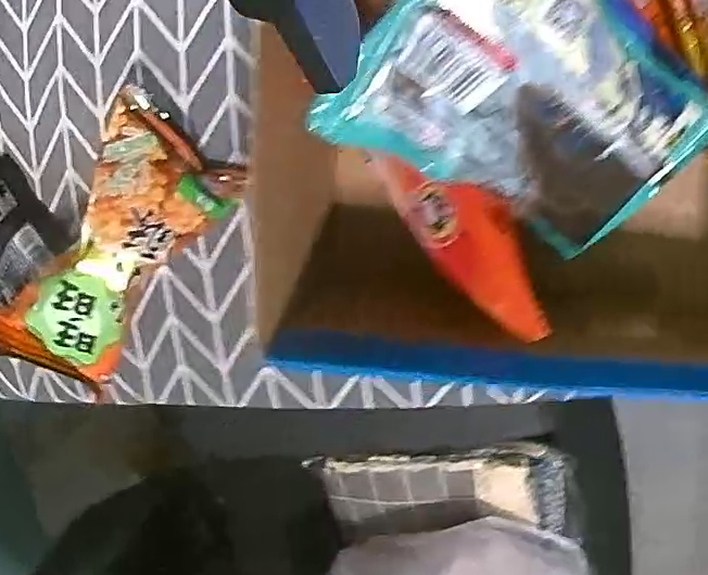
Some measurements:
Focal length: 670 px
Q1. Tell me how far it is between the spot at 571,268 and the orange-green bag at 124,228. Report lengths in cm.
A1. ~22.2 centimetres

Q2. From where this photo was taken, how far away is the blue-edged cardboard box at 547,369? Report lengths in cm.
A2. ~23.7 centimetres

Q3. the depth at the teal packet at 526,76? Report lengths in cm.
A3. ~19.1 centimetres

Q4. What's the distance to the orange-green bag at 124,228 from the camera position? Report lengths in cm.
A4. ~31.3 centimetres

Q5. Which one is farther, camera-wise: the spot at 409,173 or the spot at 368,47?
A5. the spot at 409,173

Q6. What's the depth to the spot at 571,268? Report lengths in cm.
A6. ~31.9 centimetres

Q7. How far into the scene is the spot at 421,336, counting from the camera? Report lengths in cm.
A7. ~26.1 centimetres

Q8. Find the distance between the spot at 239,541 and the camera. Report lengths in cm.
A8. ~71.8 centimetres

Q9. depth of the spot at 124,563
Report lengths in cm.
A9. ~46.4 centimetres

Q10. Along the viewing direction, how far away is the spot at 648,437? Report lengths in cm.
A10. ~110.1 centimetres

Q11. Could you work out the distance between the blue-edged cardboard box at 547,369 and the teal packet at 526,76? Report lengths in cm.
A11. ~10.7 centimetres

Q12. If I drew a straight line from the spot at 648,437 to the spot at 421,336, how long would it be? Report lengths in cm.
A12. ~100.8 centimetres

